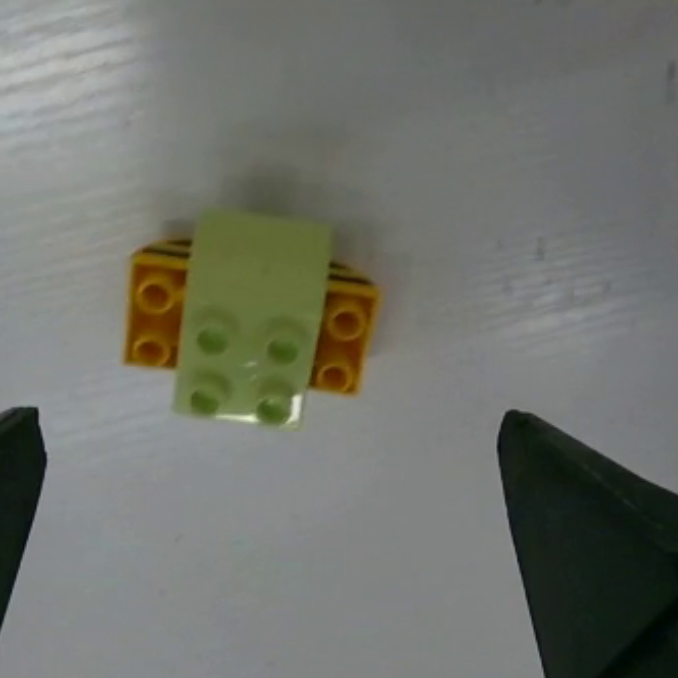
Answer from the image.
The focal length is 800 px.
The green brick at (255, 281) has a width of 3.1 centimetres.
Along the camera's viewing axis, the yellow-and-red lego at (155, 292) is 20.0 centimetres out.
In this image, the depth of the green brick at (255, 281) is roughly 18.2 centimetres.
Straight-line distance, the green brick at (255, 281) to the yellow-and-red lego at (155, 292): 3.1 centimetres.
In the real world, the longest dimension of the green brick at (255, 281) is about 4.9 centimetres.
